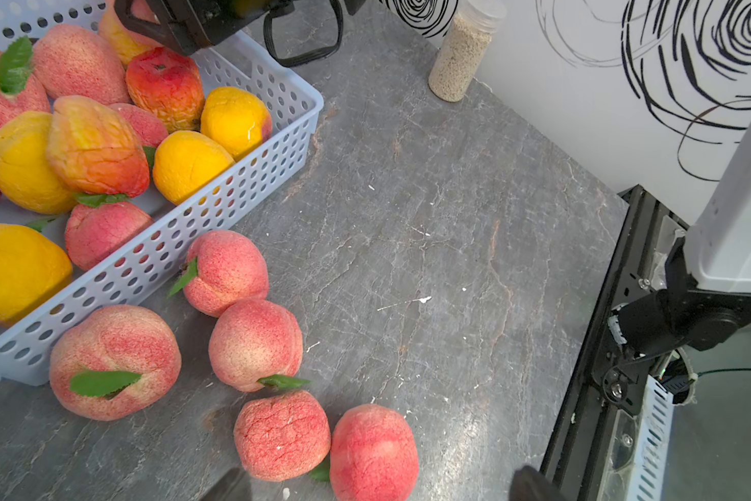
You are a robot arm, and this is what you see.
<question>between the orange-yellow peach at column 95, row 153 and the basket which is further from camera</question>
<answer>the basket</answer>
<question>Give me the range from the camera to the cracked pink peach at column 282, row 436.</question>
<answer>24.6 centimeters</answer>
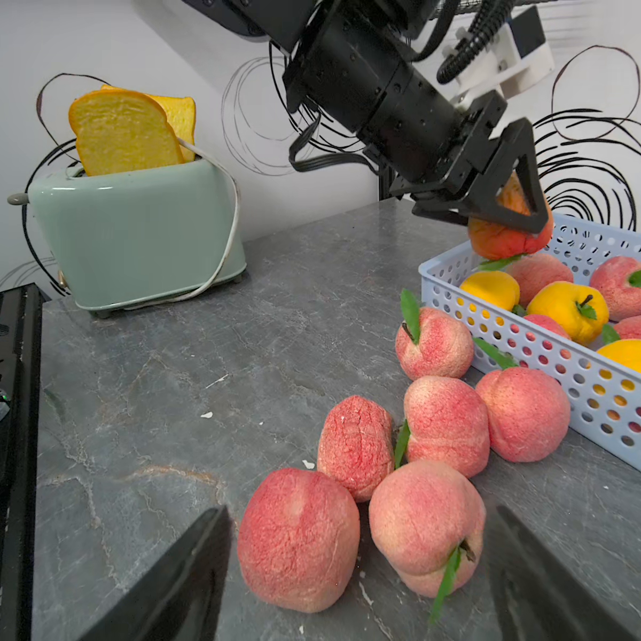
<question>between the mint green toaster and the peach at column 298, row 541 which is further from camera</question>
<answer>the mint green toaster</answer>
